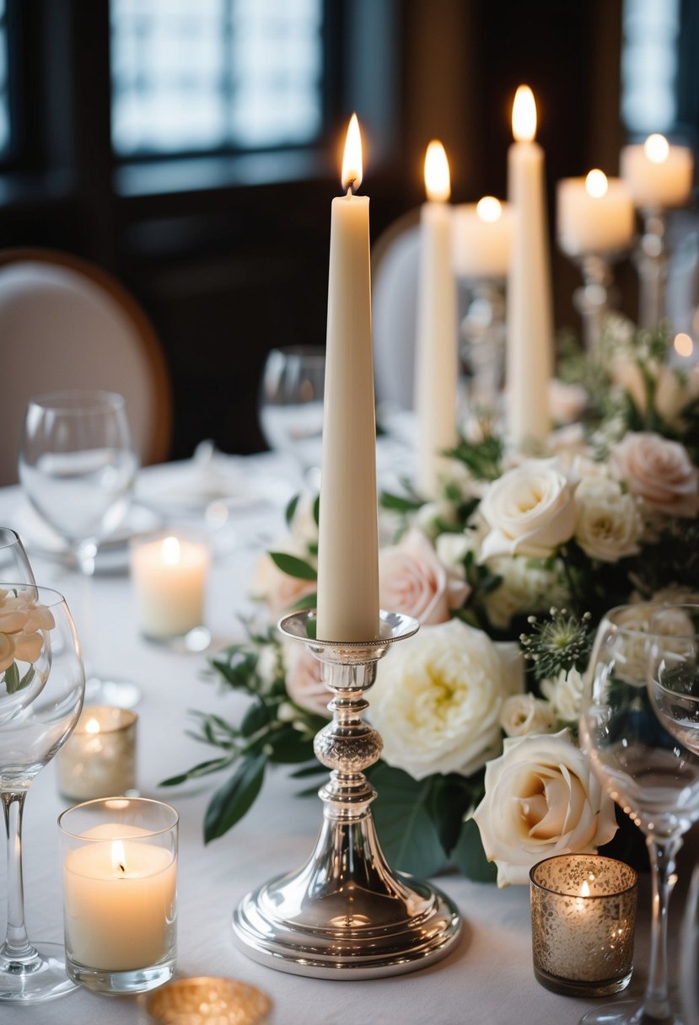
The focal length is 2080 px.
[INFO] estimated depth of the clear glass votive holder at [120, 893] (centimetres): 107
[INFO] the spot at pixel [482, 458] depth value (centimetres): 153
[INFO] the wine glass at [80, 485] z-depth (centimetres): 151
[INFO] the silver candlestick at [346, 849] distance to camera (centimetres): 113
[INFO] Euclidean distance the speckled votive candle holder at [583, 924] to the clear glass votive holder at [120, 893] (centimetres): 24
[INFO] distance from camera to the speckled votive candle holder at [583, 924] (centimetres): 107
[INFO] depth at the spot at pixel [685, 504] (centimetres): 141
